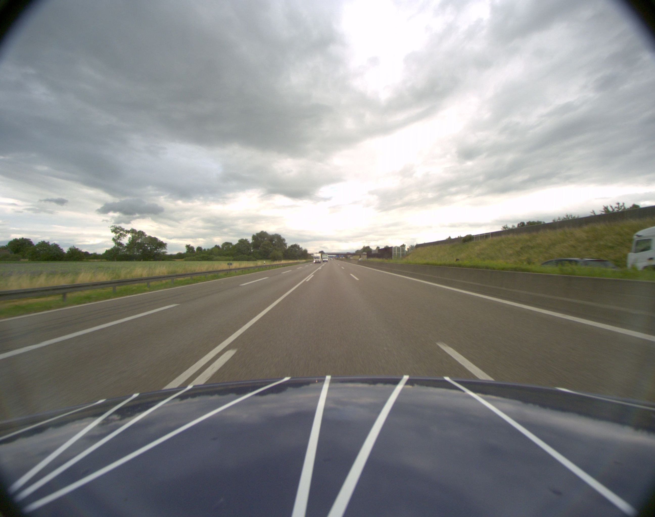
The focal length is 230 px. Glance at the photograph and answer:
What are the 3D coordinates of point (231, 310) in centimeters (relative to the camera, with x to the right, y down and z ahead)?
(-321, 165, 760)

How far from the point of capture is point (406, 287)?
478 inches

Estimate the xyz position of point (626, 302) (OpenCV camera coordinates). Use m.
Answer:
(6.22, 0.87, 4.81)

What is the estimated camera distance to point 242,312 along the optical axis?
24.1 feet

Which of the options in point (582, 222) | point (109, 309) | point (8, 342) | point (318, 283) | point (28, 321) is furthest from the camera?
point (582, 222)

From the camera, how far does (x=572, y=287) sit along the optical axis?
19.5ft

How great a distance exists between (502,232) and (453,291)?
53.5 metres

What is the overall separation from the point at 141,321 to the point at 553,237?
50.3 meters

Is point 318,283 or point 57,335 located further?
point 318,283

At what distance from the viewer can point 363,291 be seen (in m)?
10.9

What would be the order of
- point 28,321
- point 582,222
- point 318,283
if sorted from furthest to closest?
1. point 582,222
2. point 318,283
3. point 28,321

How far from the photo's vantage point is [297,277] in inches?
782

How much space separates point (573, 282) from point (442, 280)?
682cm

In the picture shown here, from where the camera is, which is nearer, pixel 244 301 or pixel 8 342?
pixel 8 342

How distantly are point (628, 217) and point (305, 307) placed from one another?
4558 centimetres

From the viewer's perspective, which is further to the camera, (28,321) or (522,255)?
(522,255)

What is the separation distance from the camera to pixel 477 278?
9.83 metres

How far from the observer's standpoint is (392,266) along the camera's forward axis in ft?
78.0

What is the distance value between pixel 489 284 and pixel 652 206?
37856mm

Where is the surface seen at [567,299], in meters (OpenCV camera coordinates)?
(6.23, 0.99, 6.00)

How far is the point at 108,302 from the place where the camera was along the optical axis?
383 inches

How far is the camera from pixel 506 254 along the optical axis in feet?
138

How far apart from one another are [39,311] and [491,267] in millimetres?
17110
